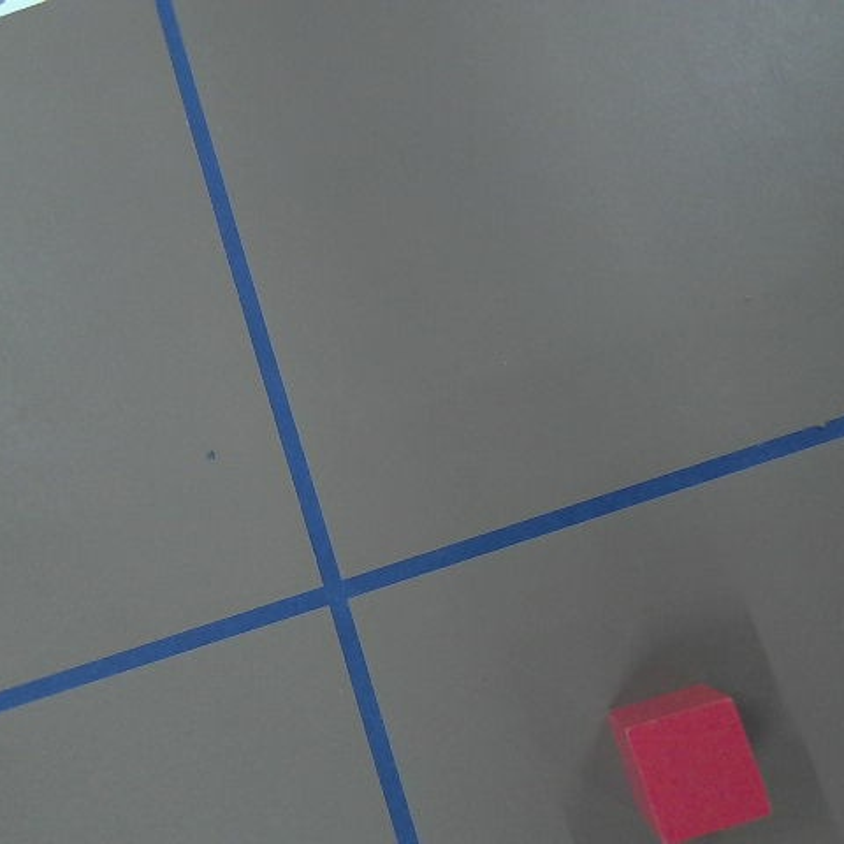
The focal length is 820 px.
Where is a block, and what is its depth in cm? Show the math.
Location: (695, 778)
Endpoints: (631, 782), (748, 743)
Size in pixels = √((748 - 631)² + (782 - 743)²) = 123 px
Actual size ≈ 5.4 cm
Distance from the camera = focal length · actual size / size in pixels = 820 · 5.4 / 123 = 36.0 cm
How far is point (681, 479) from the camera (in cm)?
42.8
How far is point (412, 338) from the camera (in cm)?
45.1
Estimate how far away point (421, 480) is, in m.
0.437
